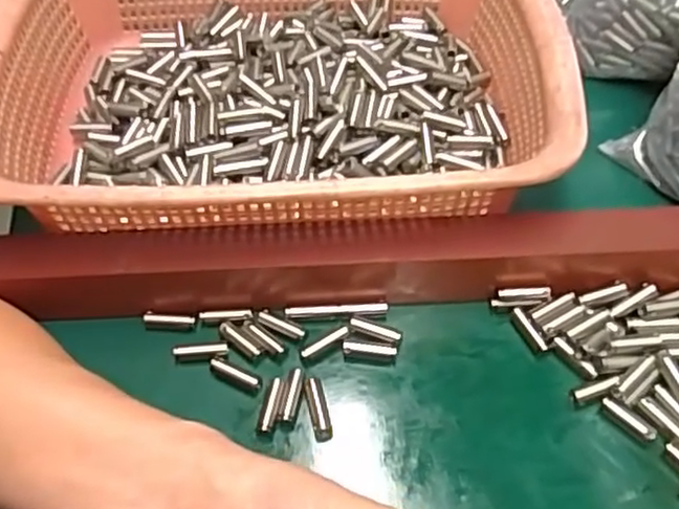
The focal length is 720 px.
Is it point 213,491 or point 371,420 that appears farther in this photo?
point 371,420

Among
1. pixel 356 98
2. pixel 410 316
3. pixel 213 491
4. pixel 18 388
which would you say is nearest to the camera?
pixel 213 491

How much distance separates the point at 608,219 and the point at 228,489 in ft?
0.699

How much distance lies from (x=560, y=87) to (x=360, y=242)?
12.2 centimetres

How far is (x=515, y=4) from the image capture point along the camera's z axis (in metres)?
0.399

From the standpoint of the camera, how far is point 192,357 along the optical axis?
0.339 metres

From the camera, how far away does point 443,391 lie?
0.328 m

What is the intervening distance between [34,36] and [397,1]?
8.70 inches

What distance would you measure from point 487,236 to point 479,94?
12.3 cm

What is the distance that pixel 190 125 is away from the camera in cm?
38.7

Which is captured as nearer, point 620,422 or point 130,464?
point 130,464

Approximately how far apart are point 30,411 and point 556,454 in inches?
8.36

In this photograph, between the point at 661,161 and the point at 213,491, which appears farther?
the point at 661,161

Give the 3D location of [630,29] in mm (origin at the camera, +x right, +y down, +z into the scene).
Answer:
(172, -133, 414)

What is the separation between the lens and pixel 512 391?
327 mm

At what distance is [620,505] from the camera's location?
296 millimetres

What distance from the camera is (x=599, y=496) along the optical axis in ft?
0.981

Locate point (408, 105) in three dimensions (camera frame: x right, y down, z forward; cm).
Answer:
(3.9, -8.5, 40.3)

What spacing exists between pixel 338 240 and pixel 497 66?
0.542 ft

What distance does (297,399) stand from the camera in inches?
12.70

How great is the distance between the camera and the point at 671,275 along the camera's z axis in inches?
13.74

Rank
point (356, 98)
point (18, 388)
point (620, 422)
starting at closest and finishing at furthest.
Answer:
point (18, 388) < point (620, 422) < point (356, 98)

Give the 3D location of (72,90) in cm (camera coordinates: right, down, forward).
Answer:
(-15.9, -9.8, 42.8)
